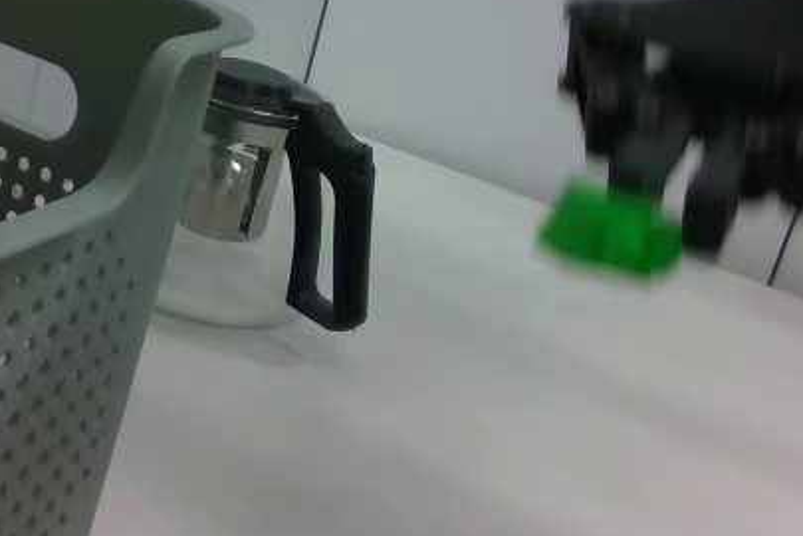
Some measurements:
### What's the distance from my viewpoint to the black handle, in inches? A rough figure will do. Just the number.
22

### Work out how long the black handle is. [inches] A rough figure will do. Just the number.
4

